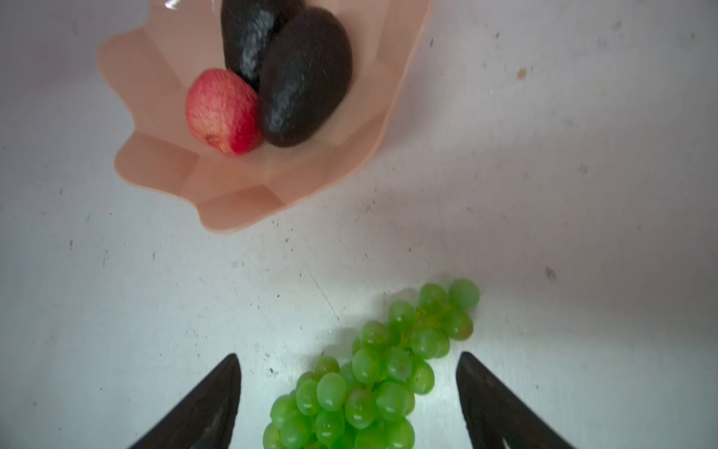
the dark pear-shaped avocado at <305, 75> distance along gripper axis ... 0.128 m
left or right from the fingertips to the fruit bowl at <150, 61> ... left
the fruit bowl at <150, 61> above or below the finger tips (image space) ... above
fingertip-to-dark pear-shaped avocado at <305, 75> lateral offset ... left 0.024 m
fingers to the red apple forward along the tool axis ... 0.133 m
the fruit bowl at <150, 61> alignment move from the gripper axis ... left 0.165 m / up 0.107 m
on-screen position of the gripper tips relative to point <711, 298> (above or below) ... below
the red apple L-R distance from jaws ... left 0.083 m
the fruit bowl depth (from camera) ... 0.218 m
